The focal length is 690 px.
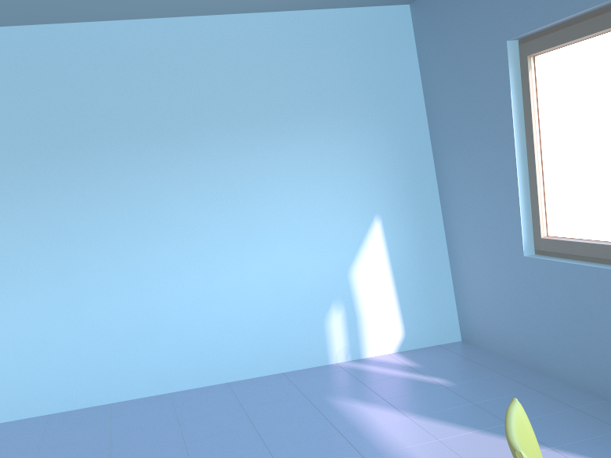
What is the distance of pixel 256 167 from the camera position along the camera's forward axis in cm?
482

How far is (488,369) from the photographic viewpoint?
435 centimetres

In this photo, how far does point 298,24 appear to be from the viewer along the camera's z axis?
16.4ft

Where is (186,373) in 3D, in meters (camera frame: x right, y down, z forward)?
(-0.80, 0.98, 4.67)

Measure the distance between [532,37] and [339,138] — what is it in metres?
1.53

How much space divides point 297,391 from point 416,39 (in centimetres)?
270

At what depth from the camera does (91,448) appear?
3792 millimetres

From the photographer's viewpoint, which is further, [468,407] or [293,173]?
[293,173]

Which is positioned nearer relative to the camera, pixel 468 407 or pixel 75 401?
pixel 468 407

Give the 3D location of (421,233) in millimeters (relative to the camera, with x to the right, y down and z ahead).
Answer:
(847, 35, 5086)

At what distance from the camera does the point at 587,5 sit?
337 centimetres

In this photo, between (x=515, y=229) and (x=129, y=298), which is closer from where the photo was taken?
(x=515, y=229)

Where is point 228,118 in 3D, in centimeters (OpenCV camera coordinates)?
(-53, -76, 480)

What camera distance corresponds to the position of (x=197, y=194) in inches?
185

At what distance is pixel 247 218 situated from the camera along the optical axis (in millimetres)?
4776

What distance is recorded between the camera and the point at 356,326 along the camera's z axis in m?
4.91

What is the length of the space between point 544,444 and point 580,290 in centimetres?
92

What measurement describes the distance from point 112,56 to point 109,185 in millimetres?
859

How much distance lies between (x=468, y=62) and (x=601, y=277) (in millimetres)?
1718

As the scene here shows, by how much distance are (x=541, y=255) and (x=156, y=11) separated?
2869 millimetres

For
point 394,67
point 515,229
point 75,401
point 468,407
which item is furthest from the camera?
point 394,67

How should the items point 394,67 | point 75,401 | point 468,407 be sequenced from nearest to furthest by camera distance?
point 468,407 → point 75,401 → point 394,67

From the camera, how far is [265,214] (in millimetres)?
4807
